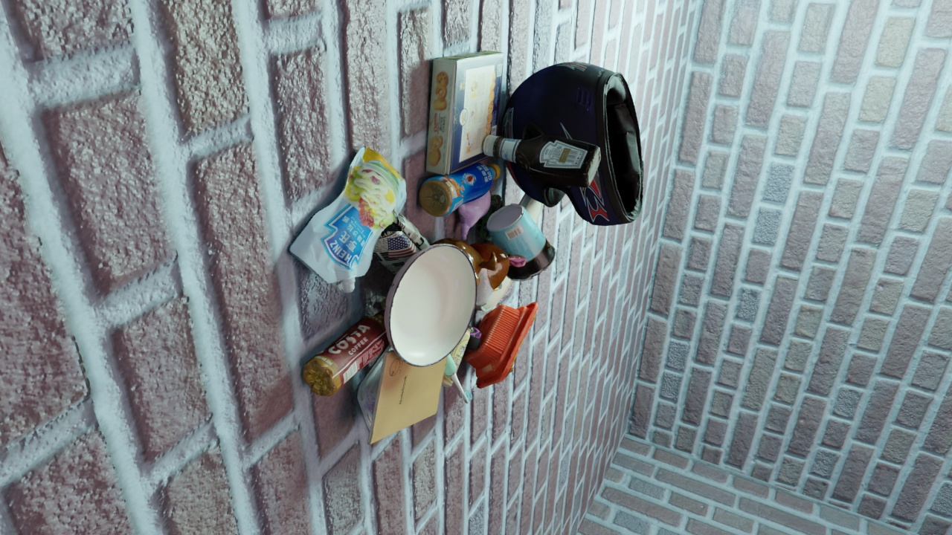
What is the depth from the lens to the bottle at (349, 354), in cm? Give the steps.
Opposite edges: (303, 380), (383, 316)
Actual span across the view ≈ 14.9 cm
Apparent span = √((383 - 303)² + (380 - 316)²) = 102 px
Focal length ≈ 680 px
Depth = focal length · actual span / apparent span = 680 · 14.9 / 102 = 99.3 cm
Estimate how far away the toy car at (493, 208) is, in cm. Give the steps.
Opposite edges: (498, 194), (477, 242)
Actual span across the view ≈ 10.2 cm
Apparent span = √((498 - 477)² + (242 - 194)²) = 52 px
Depth = focal length · actual span / apparent span = 680 · 10.2 / 52 = 133.4 cm
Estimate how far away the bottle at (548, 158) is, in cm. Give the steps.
Opposite edges: (481, 147), (598, 167)
Actual span across the view ≈ 19.9 cm
Apparent span = √((598 - 481)² + (167 - 147)²) = 119 px
Depth = focal length · actual span / apparent span = 680 · 19.9 / 119 = 113.7 cm
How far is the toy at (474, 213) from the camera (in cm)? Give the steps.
Opposite edges: (490, 194), (460, 235)
Actual span across the view ≈ 9.5 cm
Apparent span = √((490 - 460)² + (235 - 194)²) = 51 px
Depth = focal length · actual span / apparent span = 680 · 9.5 / 51 = 126.7 cm
